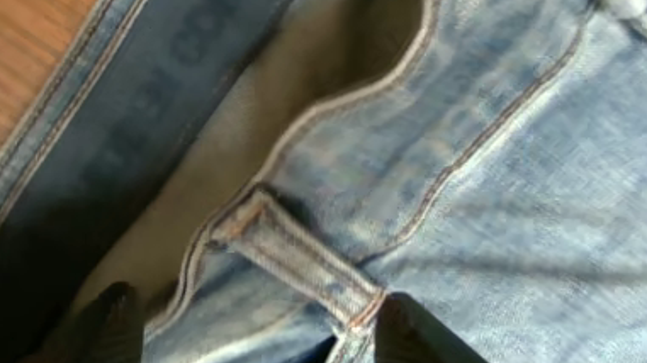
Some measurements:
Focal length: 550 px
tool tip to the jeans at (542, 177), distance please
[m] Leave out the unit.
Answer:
0.098
